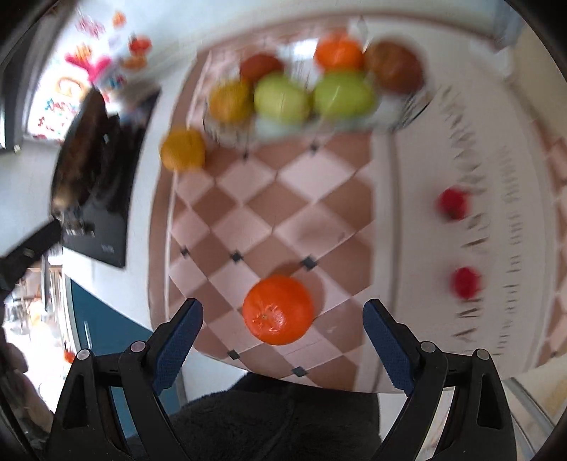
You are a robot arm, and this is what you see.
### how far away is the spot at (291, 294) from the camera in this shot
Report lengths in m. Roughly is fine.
0.18m

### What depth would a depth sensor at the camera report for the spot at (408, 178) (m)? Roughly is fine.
0.18m

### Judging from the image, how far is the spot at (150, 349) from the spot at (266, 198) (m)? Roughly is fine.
0.19m

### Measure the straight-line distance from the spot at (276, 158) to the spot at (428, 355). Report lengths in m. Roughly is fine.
0.23m

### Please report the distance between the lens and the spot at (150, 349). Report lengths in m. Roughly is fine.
0.07m

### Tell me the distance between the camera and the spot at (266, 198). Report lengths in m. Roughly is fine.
0.24m

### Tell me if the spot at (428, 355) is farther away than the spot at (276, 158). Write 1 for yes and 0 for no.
0

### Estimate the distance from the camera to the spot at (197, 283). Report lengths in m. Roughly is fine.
0.27m

